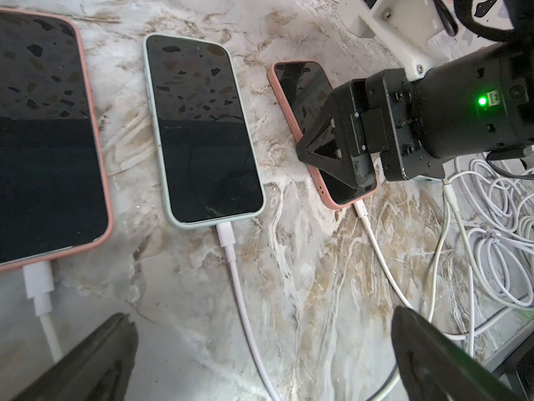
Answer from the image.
(1) For a two-finger grasp, how wide is the pale-green-cased phone located at x=202, y=126? In mm, please.
Solution: 70 millimetres
(2) How long is the pale-green-cased phone located at x=202, y=126 in reality? In mm, please.
Solution: 146 millimetres
(3) Depth estimate for the large pink-cased phone located at x=12, y=135, please. In mm, please.
Solution: 144 millimetres
(4) Of the two, the pale-green-cased phone located at x=202, y=126 and the salmon phone located at x=302, y=89, which one is farther back?
Solution: the salmon phone
